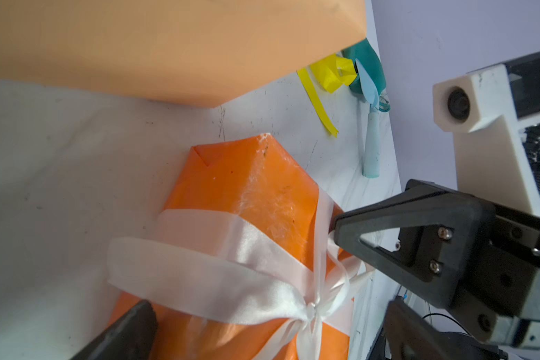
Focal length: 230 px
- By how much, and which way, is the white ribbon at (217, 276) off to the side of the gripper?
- 0.9 inches left
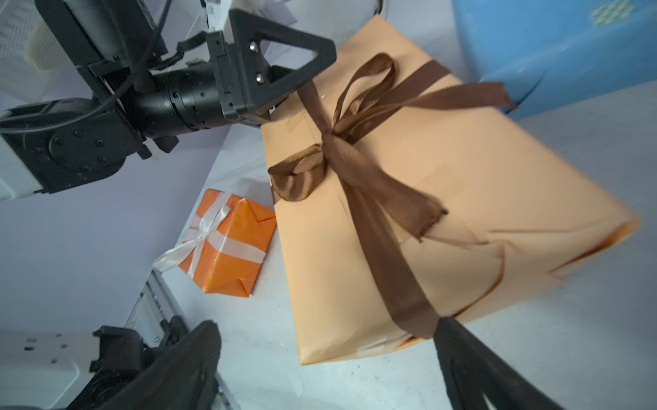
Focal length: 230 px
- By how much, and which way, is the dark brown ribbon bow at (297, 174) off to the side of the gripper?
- 0.8 inches left
